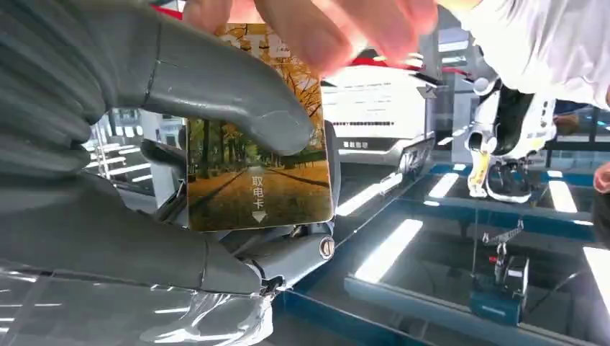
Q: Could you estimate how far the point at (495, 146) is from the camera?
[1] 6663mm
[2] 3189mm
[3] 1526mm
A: [3]
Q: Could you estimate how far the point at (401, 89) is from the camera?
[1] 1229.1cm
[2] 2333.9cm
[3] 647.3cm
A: [3]
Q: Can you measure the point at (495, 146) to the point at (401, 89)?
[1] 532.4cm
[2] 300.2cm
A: [1]
